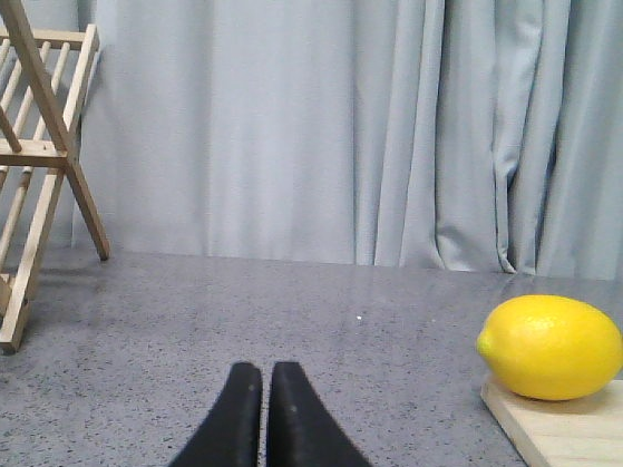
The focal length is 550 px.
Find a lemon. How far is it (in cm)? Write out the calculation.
Pixel: (550, 346)
Edge pixels: (550, 295), (550, 399)
Size in the image = 399 - 295 = 104 px
Actual size ~ 6.2 cm
Distance = focal length * actual size / size in the image = 550 * 6.2 / 104 = 32.8 cm
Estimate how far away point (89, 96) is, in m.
0.68
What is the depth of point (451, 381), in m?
0.41
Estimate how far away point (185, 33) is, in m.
0.66
